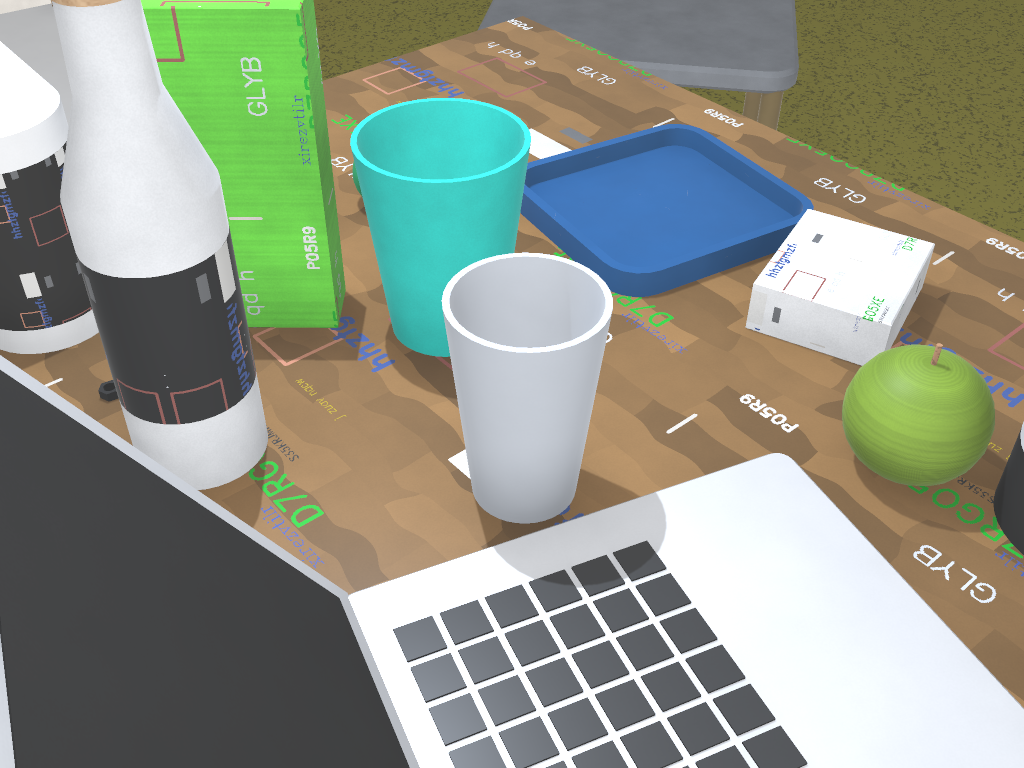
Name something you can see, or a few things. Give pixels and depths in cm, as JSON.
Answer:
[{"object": "box", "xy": [261, 145], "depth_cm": 51.4}, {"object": "tray", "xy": [659, 208], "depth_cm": 67.5}]

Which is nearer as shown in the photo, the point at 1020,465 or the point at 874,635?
the point at 874,635

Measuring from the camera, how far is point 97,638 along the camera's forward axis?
0.829ft

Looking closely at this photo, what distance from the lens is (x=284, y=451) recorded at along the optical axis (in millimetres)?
511

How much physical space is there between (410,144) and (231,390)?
0.167m

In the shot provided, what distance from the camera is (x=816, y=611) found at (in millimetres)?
426

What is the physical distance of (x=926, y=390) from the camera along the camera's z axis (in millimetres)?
460

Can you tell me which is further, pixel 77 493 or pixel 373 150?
pixel 373 150

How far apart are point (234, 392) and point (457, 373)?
0.105m

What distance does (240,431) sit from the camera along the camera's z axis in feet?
1.591

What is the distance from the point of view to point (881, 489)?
49.4cm

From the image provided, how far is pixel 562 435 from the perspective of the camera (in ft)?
1.449

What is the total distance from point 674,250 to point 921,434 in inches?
8.63

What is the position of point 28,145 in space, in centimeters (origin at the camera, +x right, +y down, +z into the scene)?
(-22.2, -11.0, 50.3)

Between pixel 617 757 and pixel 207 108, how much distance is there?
1.098ft

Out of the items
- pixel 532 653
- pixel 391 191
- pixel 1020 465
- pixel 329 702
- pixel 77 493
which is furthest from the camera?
pixel 391 191

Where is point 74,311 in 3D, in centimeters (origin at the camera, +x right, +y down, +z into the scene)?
(-22.5, -3.7, 56.1)

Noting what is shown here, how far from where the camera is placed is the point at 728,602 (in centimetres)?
42.9
